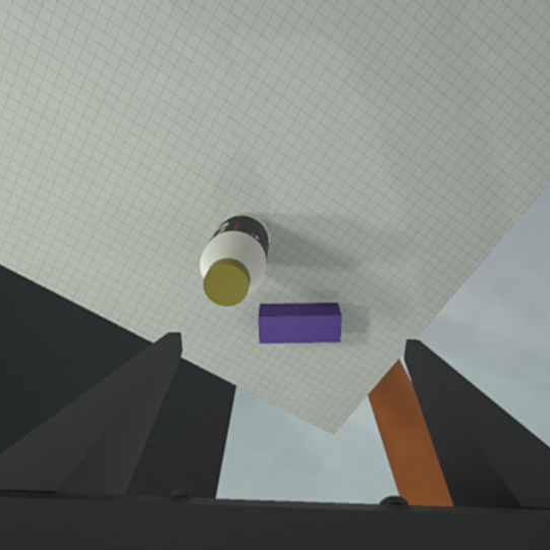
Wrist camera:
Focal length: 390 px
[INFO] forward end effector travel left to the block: 201 millimeters
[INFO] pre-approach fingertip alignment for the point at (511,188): Right by 198 millimeters; up by 20 millimeters
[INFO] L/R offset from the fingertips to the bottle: Left by 41 millimeters
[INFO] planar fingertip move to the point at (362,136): Right by 56 millimeters; up by 65 millimeters
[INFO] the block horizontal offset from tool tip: Right by 3 millimeters
